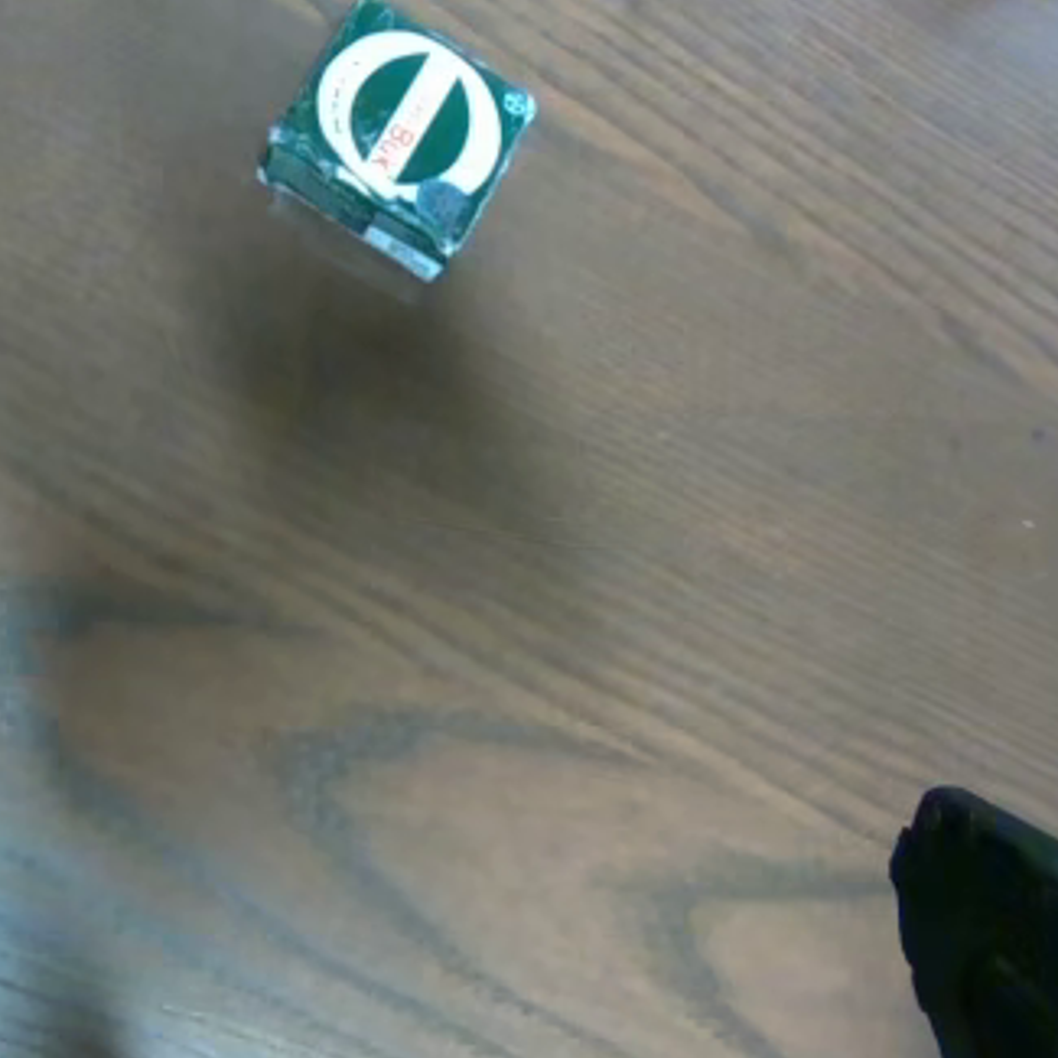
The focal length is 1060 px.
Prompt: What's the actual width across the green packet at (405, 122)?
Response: 0.062 m.

